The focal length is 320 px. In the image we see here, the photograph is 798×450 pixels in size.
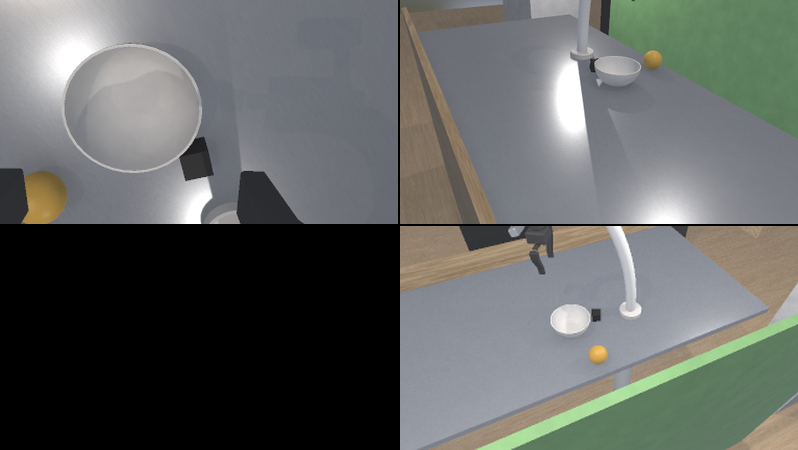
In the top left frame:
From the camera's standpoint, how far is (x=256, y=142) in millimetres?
439

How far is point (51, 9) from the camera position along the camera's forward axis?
1.106ft

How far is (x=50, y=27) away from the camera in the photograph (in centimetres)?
34.4

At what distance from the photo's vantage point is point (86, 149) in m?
0.35

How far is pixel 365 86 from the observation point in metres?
0.43

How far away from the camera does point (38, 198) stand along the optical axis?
1.196 ft

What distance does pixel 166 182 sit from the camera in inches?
17.62

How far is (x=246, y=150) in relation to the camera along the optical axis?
0.44 m
